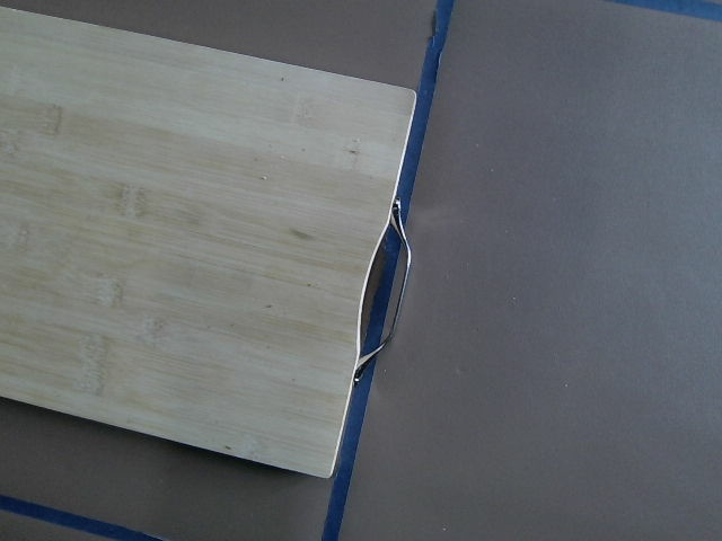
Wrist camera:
| the metal handle at <407, 262> z-depth (centimeters) | 33.3 |
| camera range to the spot at pixel <287, 77> (centimeters) | 32.8 |
| dist the metal handle at <407, 262> to the spot at pixel <129, 417> (centimeters) | 20.5 |
| distance from camera to the spot at pixel <562, 127> (centimeters) | 32.7 |
| straight-line distance the spot at pixel <102, 91> to the spot at pixel <38, 319> (centimeters) | 15.3 |
| the spot at pixel <129, 417> depth from viewpoint (centimeters) | 33.6 |
| distance camera to the spot at pixel <102, 91> (centimeters) | 33.4 |
